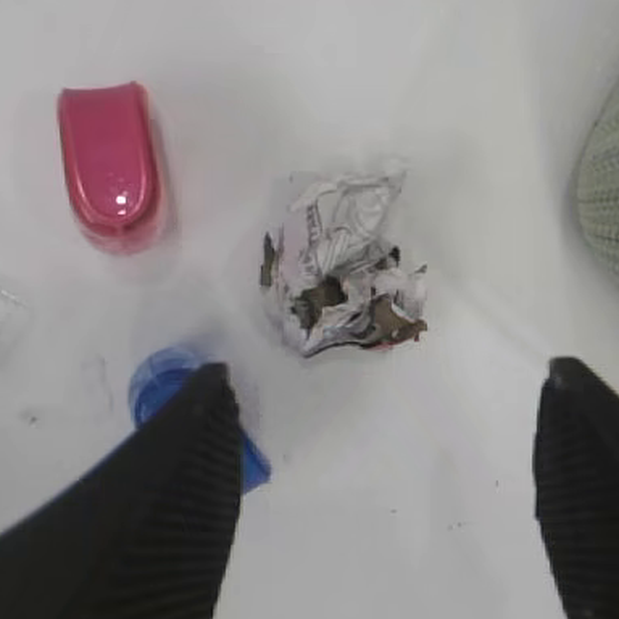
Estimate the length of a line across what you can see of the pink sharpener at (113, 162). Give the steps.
Real size ≈ 3.7 cm
Edge pixels: (102, 88), (127, 254)
Size in the image = √((127 − 102)² + (254 − 88)²) = 168 px
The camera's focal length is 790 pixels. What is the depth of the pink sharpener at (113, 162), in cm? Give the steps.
Distance from the camera = focal length × real size ÷ size in the image = 790 × 3.7 ÷ 168 = 17.4 cm
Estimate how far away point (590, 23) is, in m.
0.242
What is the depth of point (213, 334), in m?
0.207
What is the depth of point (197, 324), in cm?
20.6
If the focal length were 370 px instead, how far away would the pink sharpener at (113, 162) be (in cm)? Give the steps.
Distance from the camera = focal length × real size ÷ size in the image = 370 × 3.7 ÷ 168 = 8.1 cm
